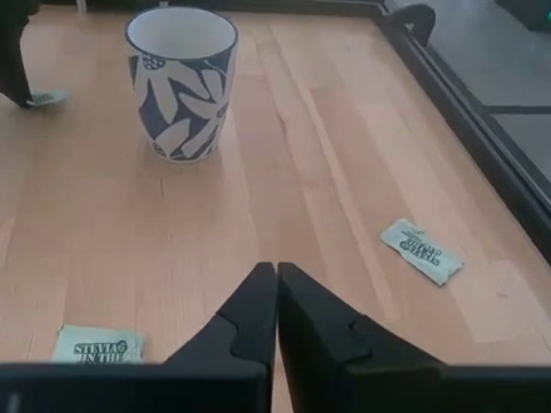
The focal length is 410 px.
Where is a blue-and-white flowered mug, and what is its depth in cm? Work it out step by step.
Pixel: (180, 38)
Endpoints: (133, 84), (231, 84)
Size in pixels = 231 - 133 = 98 px
True size ≈ 7.6 cm
Distance from the camera = focal length × true size / size in pixels = 410 × 7.6 / 98 = 31.8 cm
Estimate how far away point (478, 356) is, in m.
0.278
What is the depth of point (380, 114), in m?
0.453
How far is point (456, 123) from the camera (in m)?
0.442
